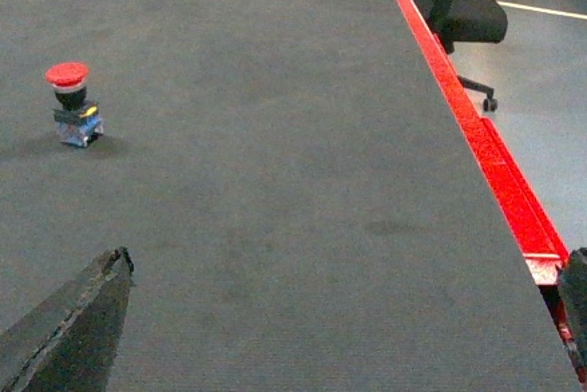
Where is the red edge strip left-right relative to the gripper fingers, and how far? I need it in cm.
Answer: 18.7 cm right or so.
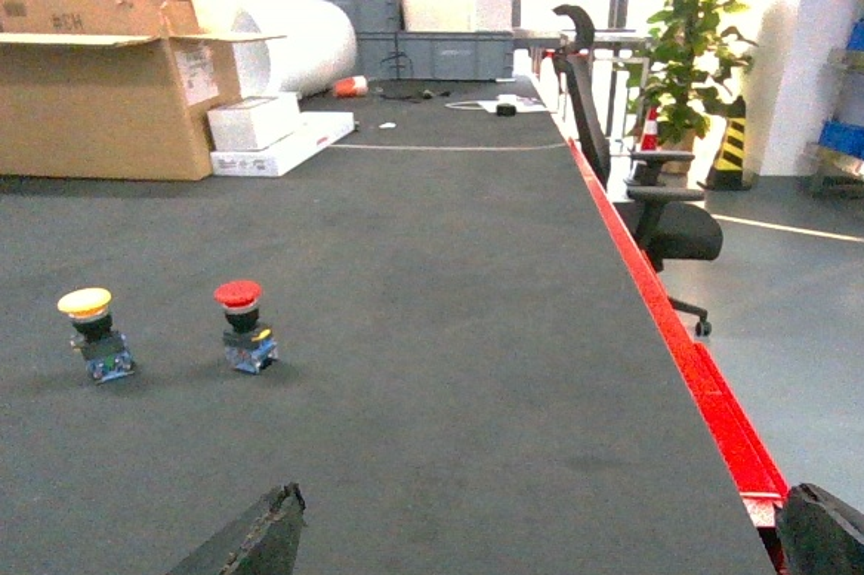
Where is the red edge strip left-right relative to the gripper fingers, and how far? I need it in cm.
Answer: 19.0 cm right or so.
